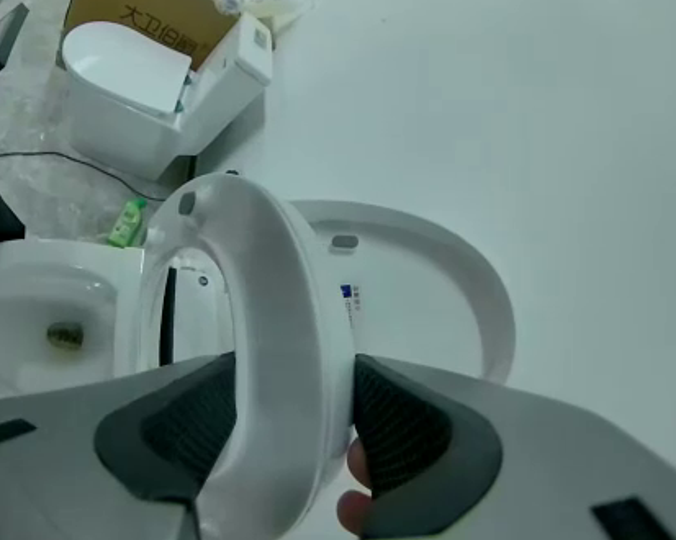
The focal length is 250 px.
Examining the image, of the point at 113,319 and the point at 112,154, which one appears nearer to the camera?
the point at 113,319

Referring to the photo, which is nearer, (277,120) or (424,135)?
(424,135)

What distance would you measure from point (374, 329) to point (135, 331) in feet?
1.435

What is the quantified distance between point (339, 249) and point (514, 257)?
0.799ft

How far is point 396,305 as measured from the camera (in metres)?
0.330

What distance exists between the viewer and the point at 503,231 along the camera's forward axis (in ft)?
1.021

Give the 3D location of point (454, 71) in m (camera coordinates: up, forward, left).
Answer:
(0.365, 0.368, -0.236)

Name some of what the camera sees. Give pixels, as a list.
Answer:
- raised seat (264,290)

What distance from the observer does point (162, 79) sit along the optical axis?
0.548 m

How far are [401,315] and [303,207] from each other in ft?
0.675

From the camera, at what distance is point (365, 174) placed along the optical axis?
0.454 metres

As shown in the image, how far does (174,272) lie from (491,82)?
695 mm

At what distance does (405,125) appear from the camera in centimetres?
41.7

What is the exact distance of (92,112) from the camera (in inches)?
17.59

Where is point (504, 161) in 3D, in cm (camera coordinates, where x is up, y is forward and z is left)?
(15.1, 31.4, -25.0)

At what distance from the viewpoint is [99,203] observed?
0.674 metres

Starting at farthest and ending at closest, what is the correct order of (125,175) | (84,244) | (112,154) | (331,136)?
(125,175) → (112,154) → (331,136) → (84,244)

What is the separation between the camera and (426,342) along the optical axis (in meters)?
0.308
